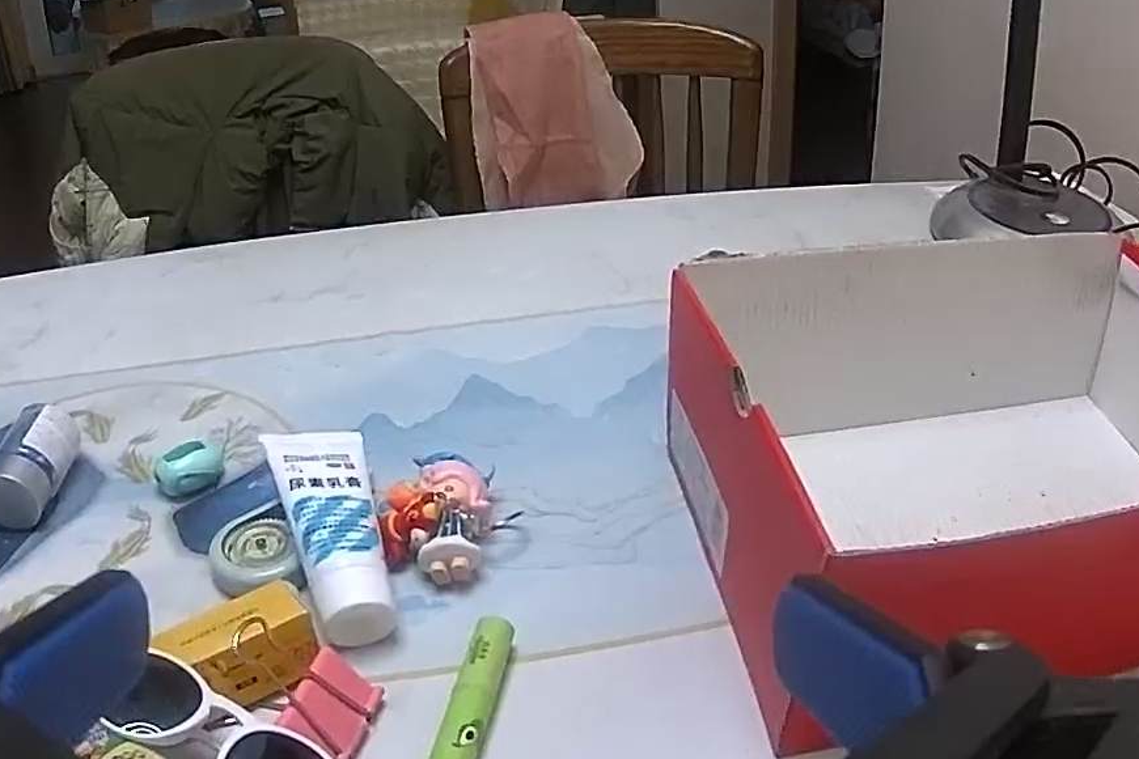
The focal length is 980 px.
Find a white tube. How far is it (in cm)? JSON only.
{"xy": [324, 474], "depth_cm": 45.6}
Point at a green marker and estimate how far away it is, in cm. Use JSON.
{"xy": [469, 709], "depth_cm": 35.7}
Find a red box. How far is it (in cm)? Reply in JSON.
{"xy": [1021, 439], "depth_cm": 48.6}
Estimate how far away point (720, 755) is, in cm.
34.4
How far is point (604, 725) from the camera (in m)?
0.36
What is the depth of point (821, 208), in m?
0.77
